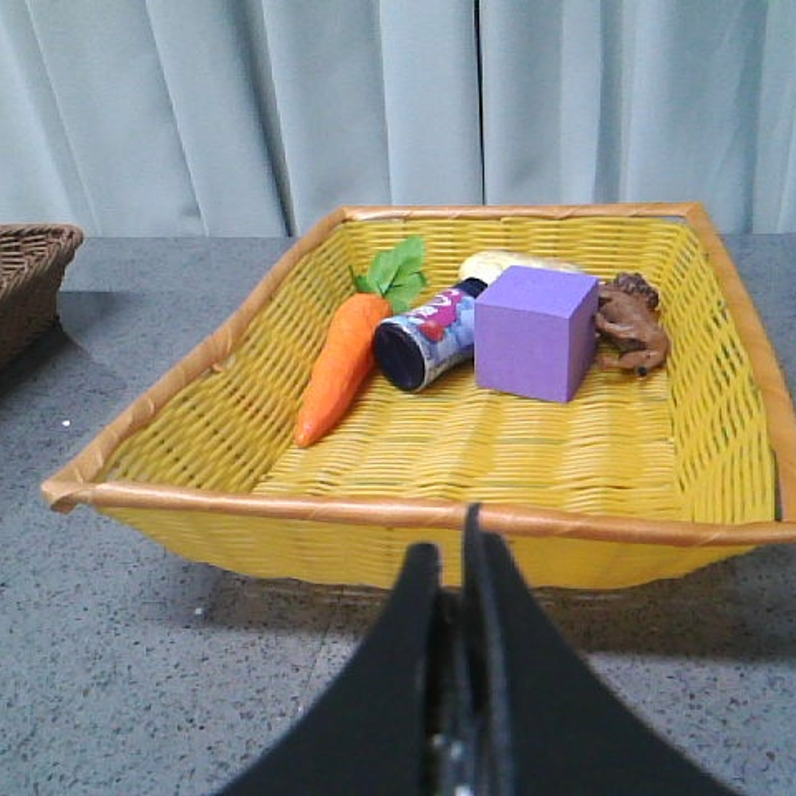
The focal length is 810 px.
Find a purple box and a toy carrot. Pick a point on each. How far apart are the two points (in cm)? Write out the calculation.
Purple box: pixel (534, 332), depth: about 47.3 cm
Toy carrot: pixel (339, 364), depth: about 49.2 cm
Offset in the image plane: about 11.7 cm
Depth offset = 49.2 - 47.3 = 1.9 cm
Straight-line distance = sqrt(offset in the image plane^2 + depth offset^2) = sqrt(11.7^2 + 1.9^2) = 11.9 cm
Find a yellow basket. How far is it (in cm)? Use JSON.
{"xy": [417, 519], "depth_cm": 29.4}
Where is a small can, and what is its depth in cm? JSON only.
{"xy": [430, 332], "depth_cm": 49.5}
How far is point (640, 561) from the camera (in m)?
0.307
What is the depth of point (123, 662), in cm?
34.7
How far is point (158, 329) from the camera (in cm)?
63.5
